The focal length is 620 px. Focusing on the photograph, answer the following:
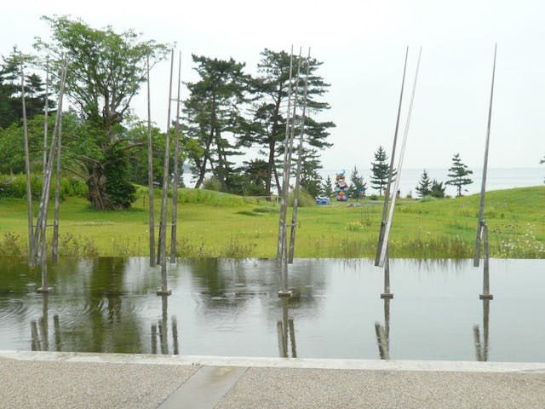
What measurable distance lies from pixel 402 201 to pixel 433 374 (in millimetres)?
38915

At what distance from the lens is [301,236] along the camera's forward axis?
628 inches

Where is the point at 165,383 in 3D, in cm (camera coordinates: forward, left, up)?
(422, 73, -122)

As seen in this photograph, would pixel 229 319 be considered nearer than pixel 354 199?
Yes

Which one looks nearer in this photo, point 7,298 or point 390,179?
point 390,179

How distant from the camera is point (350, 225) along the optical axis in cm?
1853

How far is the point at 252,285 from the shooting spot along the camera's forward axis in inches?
337

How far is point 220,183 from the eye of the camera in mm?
45531

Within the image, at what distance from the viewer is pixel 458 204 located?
29.2 meters

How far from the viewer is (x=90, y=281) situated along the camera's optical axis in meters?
9.00

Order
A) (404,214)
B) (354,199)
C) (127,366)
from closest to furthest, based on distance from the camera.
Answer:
(127,366), (404,214), (354,199)

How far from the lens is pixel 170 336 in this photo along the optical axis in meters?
5.84

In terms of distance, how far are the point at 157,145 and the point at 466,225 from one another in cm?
1596

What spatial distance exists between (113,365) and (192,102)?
44.0 metres

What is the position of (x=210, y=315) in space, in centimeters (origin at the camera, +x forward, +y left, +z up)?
(672, 67, -121)

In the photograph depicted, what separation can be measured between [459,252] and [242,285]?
5.27m

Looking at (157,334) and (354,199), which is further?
(354,199)

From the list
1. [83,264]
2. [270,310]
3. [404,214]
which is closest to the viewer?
[270,310]

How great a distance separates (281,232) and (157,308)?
5.85 ft

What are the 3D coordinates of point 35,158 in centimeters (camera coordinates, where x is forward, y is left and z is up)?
(3059, 1171, 225)

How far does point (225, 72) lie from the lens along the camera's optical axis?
155 feet

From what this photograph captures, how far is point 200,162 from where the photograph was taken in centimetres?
4975

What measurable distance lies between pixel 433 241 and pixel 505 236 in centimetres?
486
